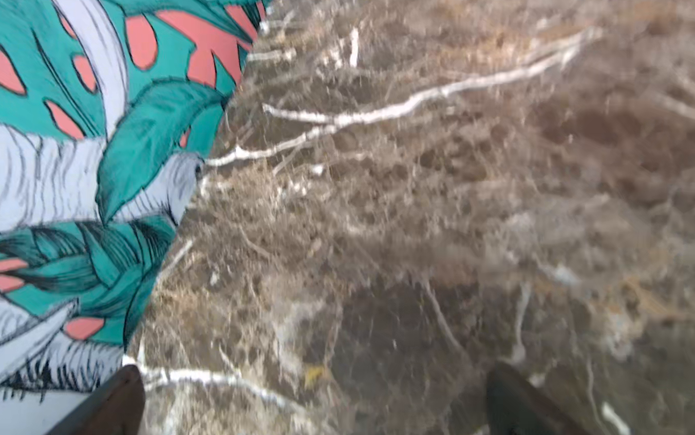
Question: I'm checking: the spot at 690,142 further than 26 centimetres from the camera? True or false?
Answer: false

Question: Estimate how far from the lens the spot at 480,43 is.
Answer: about 22.8 centimetres

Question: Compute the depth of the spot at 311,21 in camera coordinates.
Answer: about 32.0 centimetres

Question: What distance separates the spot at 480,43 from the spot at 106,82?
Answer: about 30.5 centimetres

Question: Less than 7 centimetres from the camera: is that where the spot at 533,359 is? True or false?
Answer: false

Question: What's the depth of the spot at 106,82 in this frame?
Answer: about 27.8 centimetres

